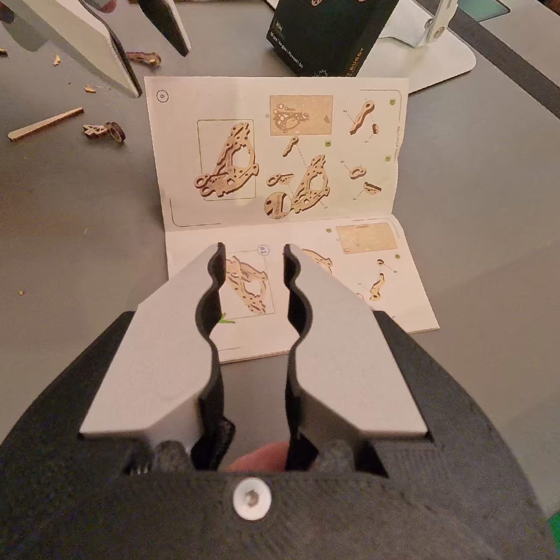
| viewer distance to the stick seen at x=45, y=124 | 213 mm. |
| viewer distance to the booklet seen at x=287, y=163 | 208 mm. |
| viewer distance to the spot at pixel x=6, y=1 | 118 mm. |
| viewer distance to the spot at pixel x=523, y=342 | 225 mm. |
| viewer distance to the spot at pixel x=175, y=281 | 103 mm. |
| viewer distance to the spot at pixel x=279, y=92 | 193 mm. |
